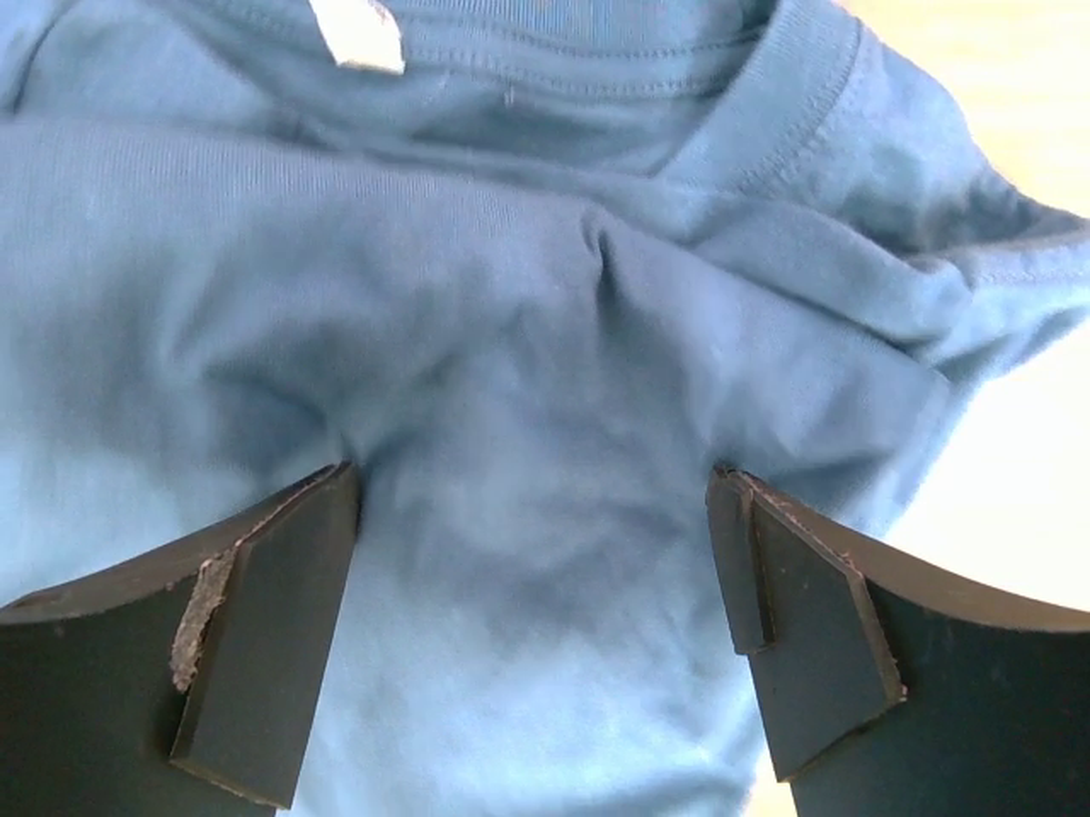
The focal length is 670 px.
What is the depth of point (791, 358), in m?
0.146
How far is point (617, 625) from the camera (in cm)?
15.8
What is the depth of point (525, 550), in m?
0.151
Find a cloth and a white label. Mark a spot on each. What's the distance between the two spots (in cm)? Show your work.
Cloth: at (573, 264), depth ≈ 13.8 cm
White label: at (361, 33), depth ≈ 13.9 cm
Offset across the image ≈ 6.6 cm
Depth offset = 13.9 − 13.8 = 0.1 cm
Distance = √(offset across the image² + depth offset²) = √(6.6² + 0.1²) = 6.6 cm
